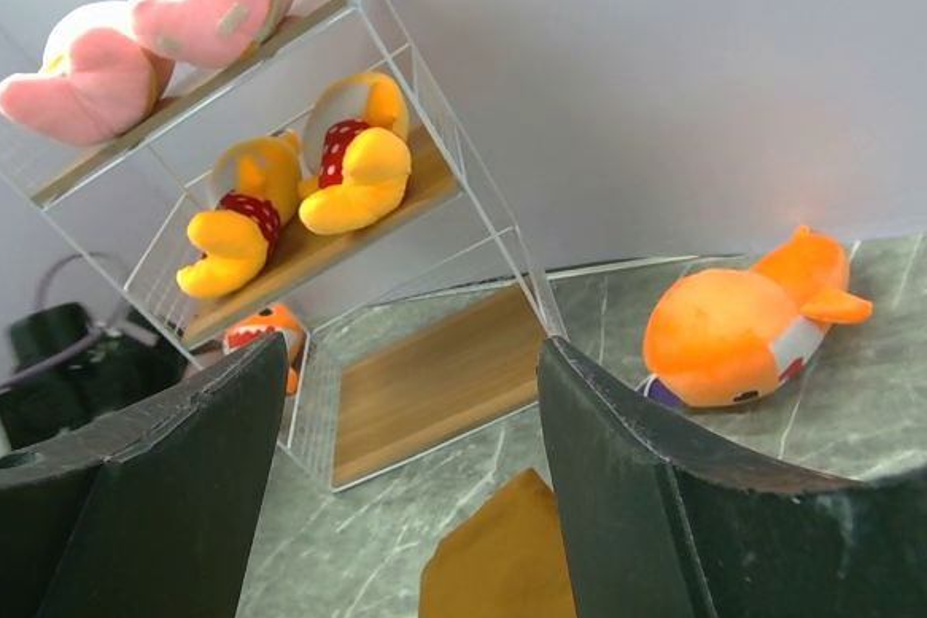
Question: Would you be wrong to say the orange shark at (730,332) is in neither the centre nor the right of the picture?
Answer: yes

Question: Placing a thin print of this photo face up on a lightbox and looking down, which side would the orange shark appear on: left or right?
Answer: right

